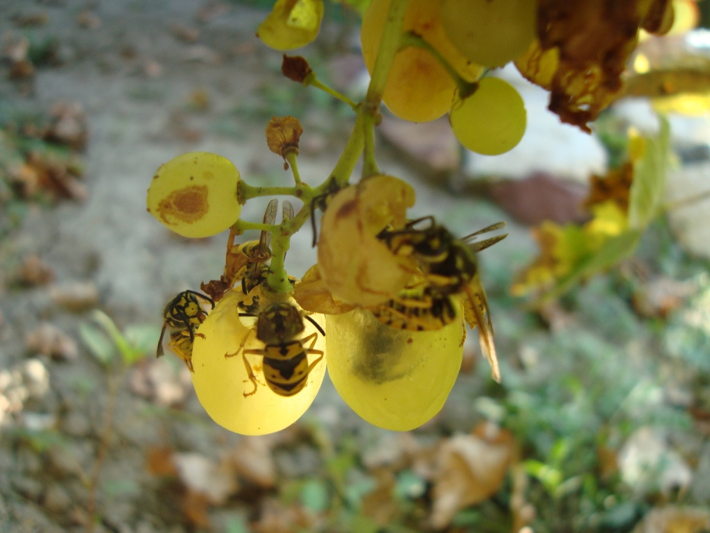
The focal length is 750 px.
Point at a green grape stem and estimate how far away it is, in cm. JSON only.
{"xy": [442, 61], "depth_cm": 7.6}
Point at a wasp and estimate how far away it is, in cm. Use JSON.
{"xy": [450, 270], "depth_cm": 7.1}
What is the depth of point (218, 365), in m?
0.080
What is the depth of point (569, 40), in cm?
6.2
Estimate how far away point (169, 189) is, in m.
0.072
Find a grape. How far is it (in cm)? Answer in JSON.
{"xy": [234, 377], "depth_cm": 8.1}
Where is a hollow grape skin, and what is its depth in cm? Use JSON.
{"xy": [392, 368], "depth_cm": 7.7}
